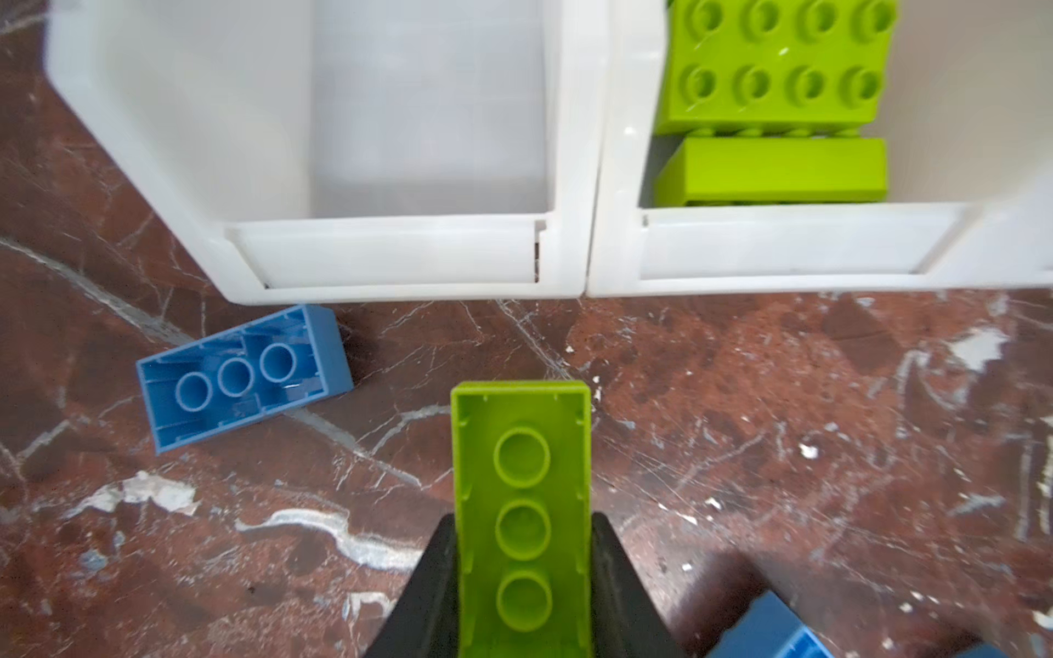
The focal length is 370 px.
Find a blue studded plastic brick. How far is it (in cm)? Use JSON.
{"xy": [268, 366], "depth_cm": 13.1}
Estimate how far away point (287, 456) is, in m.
0.151
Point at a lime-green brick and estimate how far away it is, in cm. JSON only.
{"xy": [718, 170], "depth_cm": 11.8}
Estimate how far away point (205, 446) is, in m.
0.153
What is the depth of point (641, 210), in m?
0.106
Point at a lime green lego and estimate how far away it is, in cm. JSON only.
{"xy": [521, 423], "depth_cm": 8.5}
